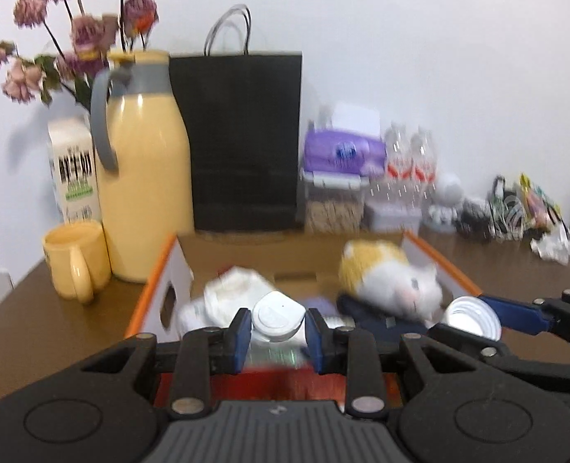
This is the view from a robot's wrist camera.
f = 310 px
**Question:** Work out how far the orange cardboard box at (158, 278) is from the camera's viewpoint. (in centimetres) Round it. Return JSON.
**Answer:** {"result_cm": 28}

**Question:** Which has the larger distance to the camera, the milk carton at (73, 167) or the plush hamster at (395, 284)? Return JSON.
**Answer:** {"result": "milk carton"}

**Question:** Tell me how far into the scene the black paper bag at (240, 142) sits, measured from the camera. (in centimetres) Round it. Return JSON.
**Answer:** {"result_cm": 49}

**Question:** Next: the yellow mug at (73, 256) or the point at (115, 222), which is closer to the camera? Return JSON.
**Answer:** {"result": "yellow mug at (73, 256)"}

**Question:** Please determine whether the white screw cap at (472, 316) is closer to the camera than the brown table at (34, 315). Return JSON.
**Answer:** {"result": true}

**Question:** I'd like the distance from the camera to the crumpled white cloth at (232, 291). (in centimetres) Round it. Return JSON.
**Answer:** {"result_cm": 25}

